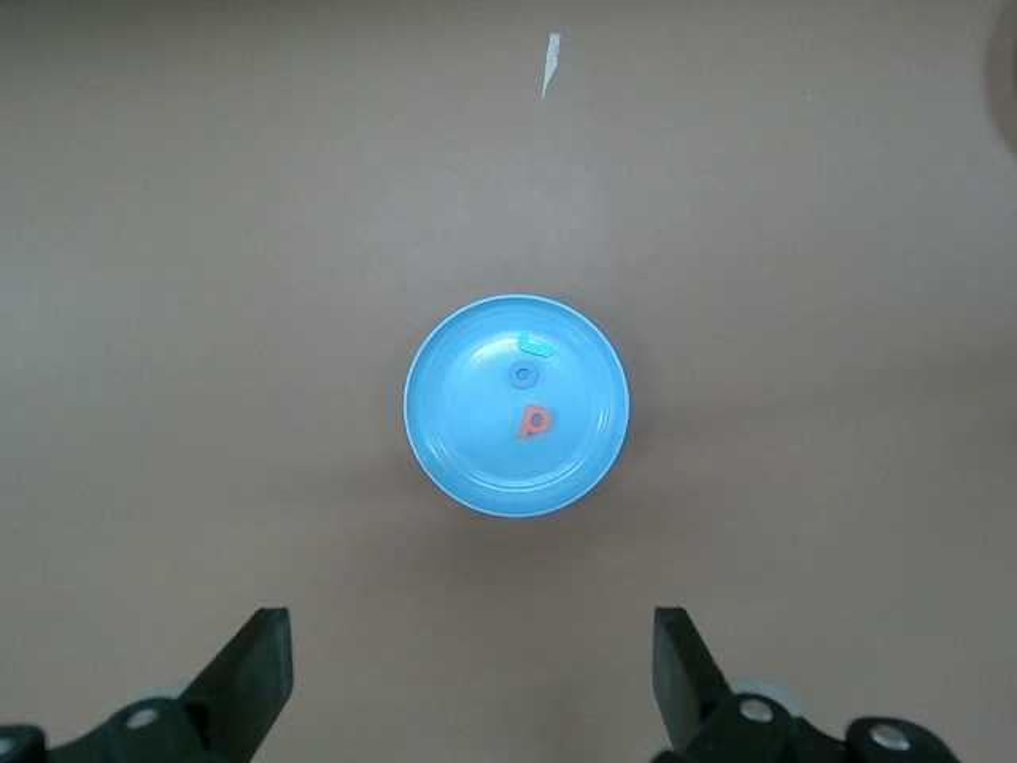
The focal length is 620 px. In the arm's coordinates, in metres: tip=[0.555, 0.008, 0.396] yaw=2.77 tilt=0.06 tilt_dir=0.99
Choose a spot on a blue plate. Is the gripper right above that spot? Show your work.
Blue plate: pixel (517, 390)
Spot straight below the gripper: (507, 392)
Offset right in the image ≈ 0.008 m
Offset up in the image ≈ 0.001 m
Image right, in the arm's axes = (cos(yaw), sin(yaw)) = (cos(2.77), sin(2.77)) = (-0.932, 0.363)
Image up, in the arm's axes = (-sin(yaw), cos(yaw)) = (-0.363, -0.932)
Move = offset right × image right + offset up × image up = 0.008 × (-0.932, 0.363) + 0.001 × (-0.363, -0.932) = (-0.008, 0.002) m
Target = tip + move = (0.555, 0.008) + (-0.008, 0.002) = (0.547, 0.010) m
Length of the move = √((-0.008)² + 0.002²) = 0.008 m
Lined up (within 0.02 m)? 0.008 < 0.02, so yes
